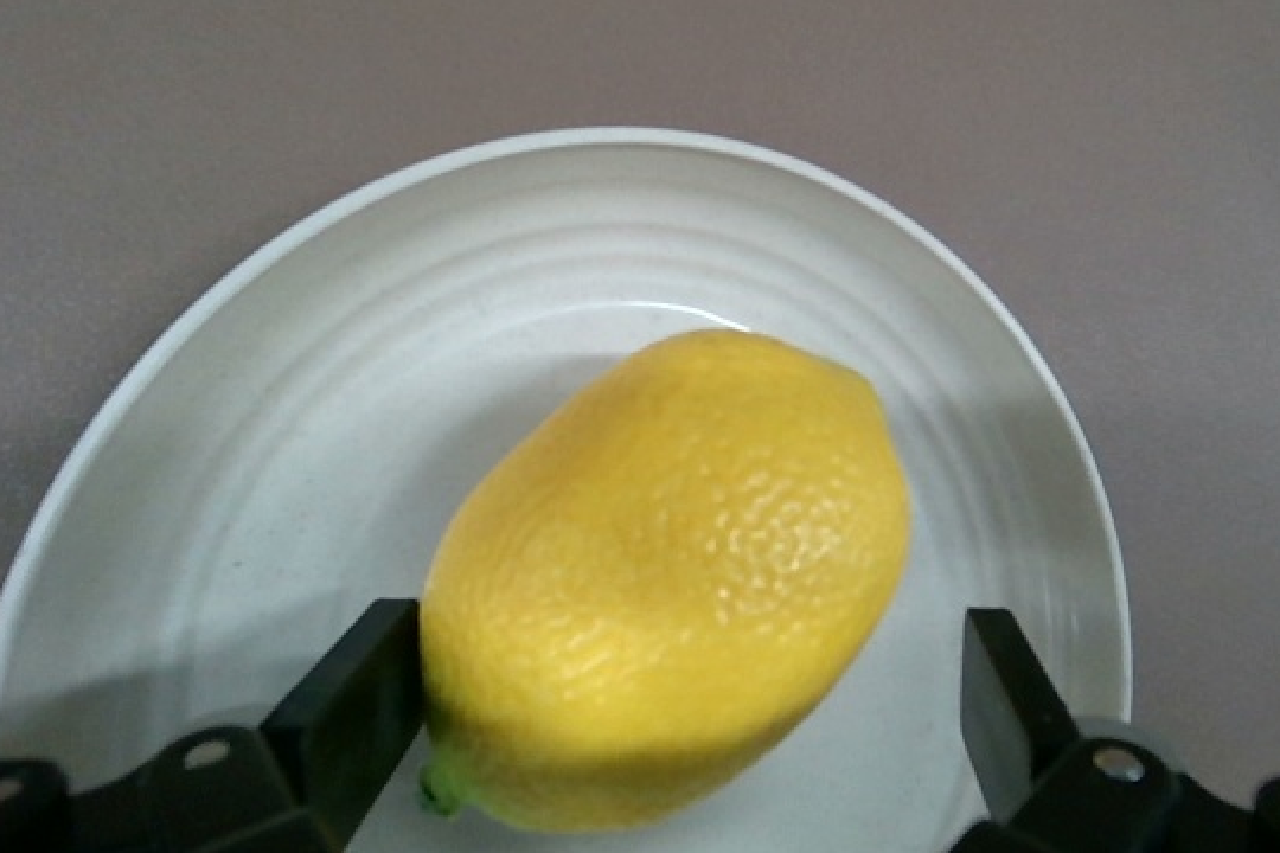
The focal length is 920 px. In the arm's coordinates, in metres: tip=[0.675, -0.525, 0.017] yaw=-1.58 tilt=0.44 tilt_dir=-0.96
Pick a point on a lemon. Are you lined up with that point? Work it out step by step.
Lemon: pixel (674, 579)
Spot straight below the gripper: (694, 651)
Offset right in the image ≈ -0.017 m
Offset up in the image ≈ 0.019 m
Image right, in the arm's axes = (cos(yaw), sin(yaw)) = (cos(-1.58), sin(-1.58)) = (-0.009, -1.000)
Image up, in the arm's axes = (-sin(yaw), cos(yaw)) = (1.000, -0.009)
Move = offset right × image right + offset up × image up = -0.017 × (-0.009, -1.000) + 0.019 × (1.000, -0.009) = (0.019, 0.017) m
New position = tip + move = (0.675, -0.525) + (0.019, 0.017) = (0.694, -0.508) m
Length of the move = √(0.019² + 0.017²) = 0.025 m
Lined up (within 0.02 m)? 0.025 ≥ 0.02, so no
